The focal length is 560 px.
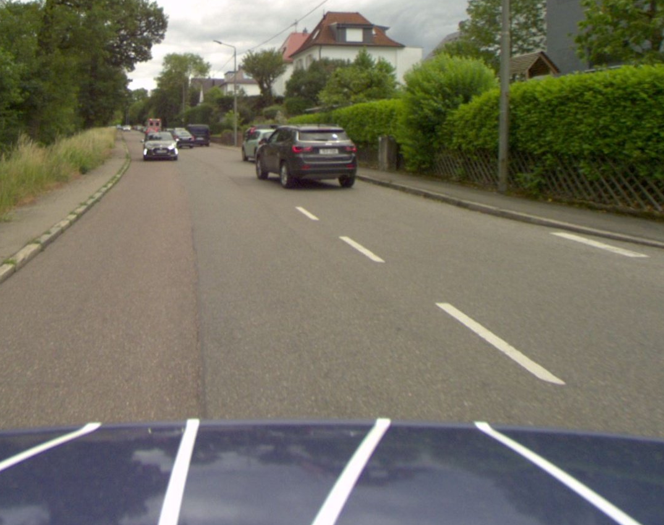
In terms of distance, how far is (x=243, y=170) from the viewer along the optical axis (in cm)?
2076

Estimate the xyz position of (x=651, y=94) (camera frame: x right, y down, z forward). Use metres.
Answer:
(4.73, -2.64, 9.70)

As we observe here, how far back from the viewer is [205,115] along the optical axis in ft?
200

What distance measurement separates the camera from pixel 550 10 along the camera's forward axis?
23829 mm

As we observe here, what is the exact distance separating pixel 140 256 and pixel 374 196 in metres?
7.71

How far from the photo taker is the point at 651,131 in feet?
32.0

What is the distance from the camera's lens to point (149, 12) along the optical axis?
188 feet

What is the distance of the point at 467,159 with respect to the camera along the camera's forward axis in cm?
1464

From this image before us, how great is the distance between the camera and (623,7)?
12385 mm

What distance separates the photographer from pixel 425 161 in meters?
16.1

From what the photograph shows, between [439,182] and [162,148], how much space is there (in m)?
15.1

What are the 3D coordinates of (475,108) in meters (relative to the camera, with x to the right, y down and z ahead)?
(3.25, -3.64, 13.99)

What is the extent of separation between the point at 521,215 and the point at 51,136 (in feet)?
132

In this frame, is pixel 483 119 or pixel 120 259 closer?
pixel 120 259

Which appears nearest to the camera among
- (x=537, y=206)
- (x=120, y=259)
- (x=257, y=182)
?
(x=120, y=259)

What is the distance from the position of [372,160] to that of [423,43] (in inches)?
1655

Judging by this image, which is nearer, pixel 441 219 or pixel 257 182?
pixel 441 219

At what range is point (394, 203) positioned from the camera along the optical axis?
12694mm

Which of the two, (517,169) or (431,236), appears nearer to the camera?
(431,236)

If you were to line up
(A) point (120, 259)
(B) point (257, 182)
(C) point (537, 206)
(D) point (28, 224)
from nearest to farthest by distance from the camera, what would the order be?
(A) point (120, 259) → (D) point (28, 224) → (C) point (537, 206) → (B) point (257, 182)

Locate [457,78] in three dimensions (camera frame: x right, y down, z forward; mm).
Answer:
(3099, -4678, 14918)

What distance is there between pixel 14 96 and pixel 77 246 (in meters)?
13.7

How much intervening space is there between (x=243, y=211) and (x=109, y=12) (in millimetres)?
22920
